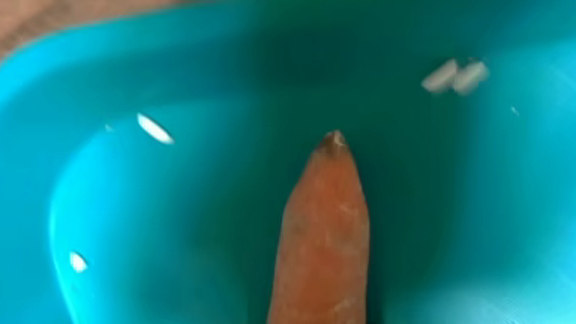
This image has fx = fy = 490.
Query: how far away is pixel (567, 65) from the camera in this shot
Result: 7.4 centimetres
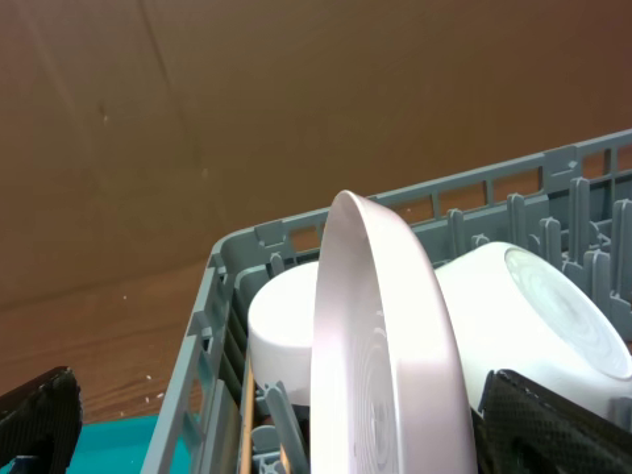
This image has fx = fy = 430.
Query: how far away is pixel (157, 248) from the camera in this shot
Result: 63.4 centimetres
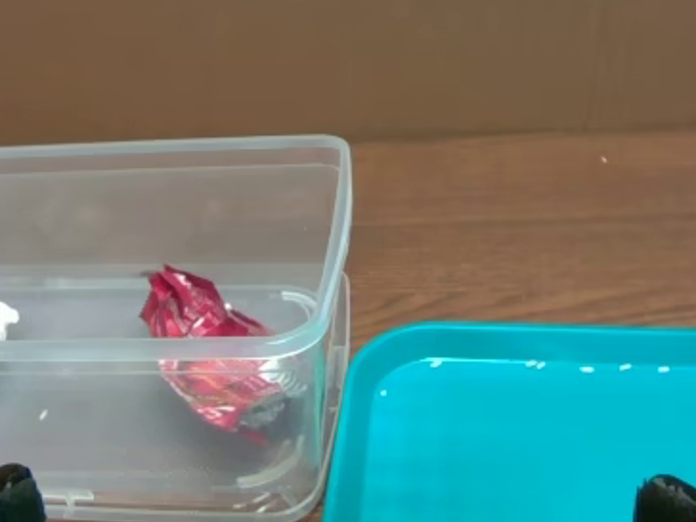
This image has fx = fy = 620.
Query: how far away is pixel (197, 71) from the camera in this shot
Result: 59.1 centimetres
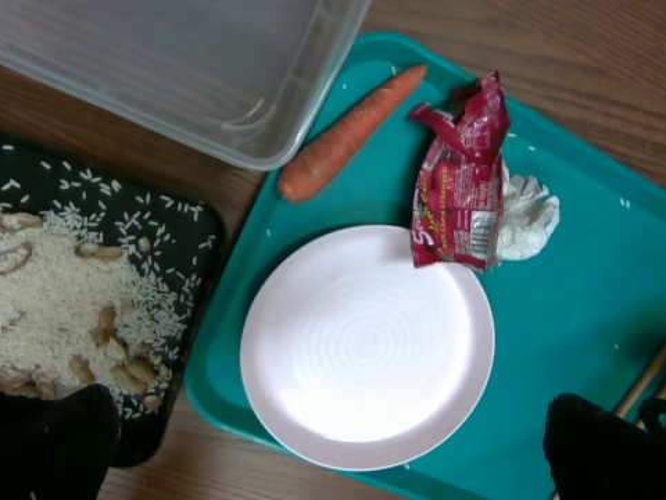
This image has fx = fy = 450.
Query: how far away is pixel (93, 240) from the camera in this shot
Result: 30.4 centimetres
